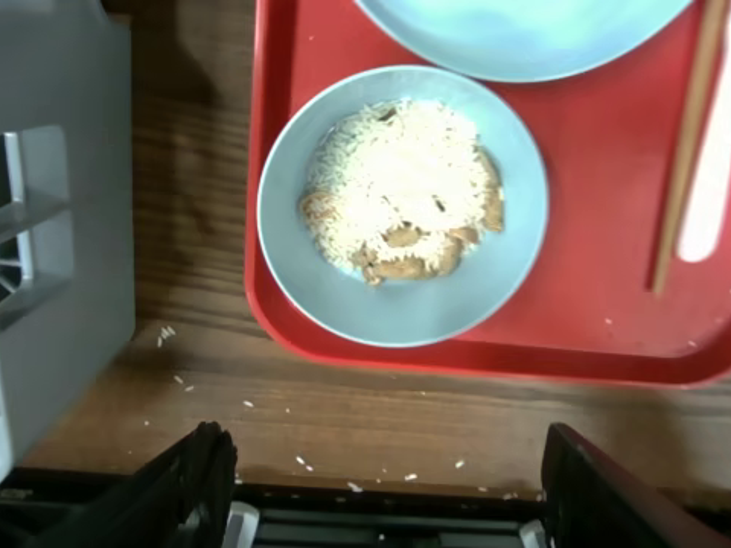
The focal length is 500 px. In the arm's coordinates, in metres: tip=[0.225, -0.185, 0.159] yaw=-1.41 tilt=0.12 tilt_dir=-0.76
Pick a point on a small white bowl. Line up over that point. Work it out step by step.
Small white bowl: at (404, 206)
Where the gripper would land: (356, 223)
Offset right in the image ≈ 0.023 m
Offset up in the image ≈ 0.009 m
Image right, in the arm's axes = (cos(yaw), sin(yaw)) = (cos(-1.41), sin(-1.41)) = (0.160, -0.987)
Image up, in the arm's axes = (-sin(yaw), cos(yaw)) = (0.987, 0.160)
Move = offset right × image right + offset up × image up = 0.023 × (0.160, -0.987) + 0.009 × (0.987, 0.160) = (0.013, -0.021) m
Target = tip + move = (0.225, -0.185) + (0.013, -0.021) = (0.238, -0.206) m
Distance to move = √(0.013² + (-0.021)²) = 0.025 m
Lined up to begin with (within 0.02 m)? 0.025 ≥ 0.02, so no
